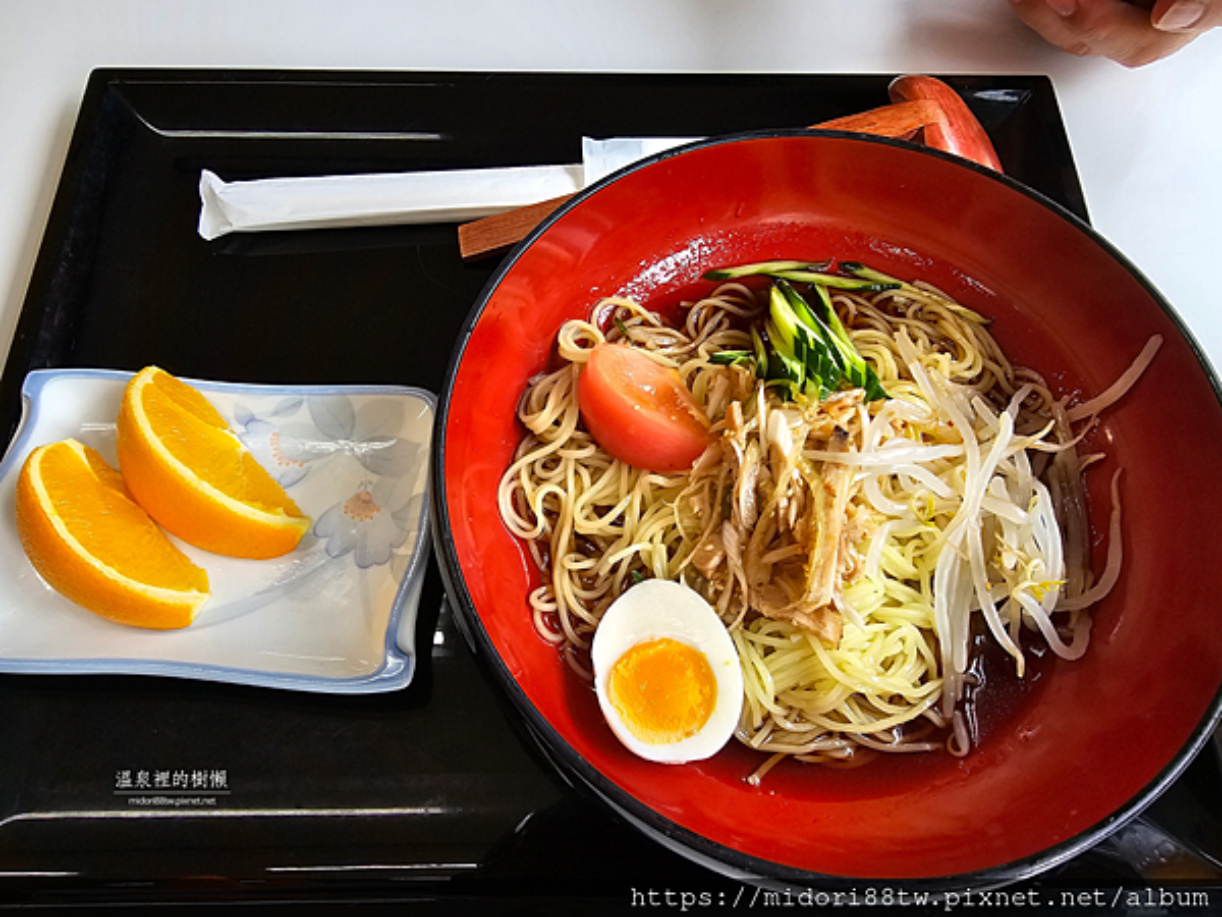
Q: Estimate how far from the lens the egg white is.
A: It's roughly 316 millimeters from the lens.
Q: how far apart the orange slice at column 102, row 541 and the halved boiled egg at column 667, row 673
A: 180 millimeters
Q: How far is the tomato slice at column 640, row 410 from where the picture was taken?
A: Around 337 millimeters.
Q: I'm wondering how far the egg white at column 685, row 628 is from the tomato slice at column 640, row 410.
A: That's roughly 71 millimeters.
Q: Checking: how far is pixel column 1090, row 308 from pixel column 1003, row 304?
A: It's about 30 millimeters.
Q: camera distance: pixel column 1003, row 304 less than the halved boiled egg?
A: No
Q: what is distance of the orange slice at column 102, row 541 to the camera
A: 330 millimeters or so.
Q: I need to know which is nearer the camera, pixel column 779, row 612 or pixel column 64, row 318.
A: It looks like pixel column 779, row 612 is nearer.
